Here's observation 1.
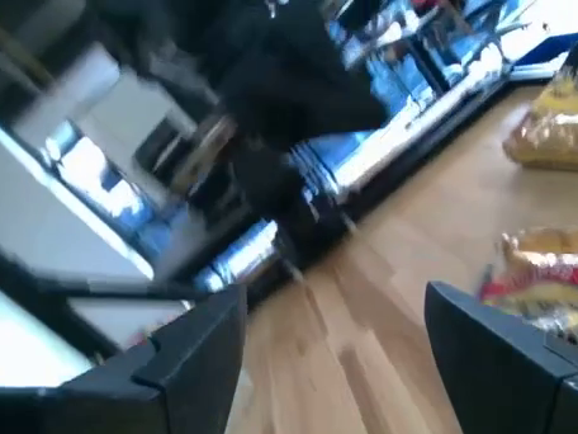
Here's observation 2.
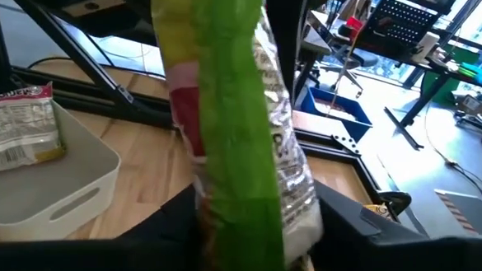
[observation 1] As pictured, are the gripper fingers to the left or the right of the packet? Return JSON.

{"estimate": "left"}

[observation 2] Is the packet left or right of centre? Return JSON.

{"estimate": "left"}

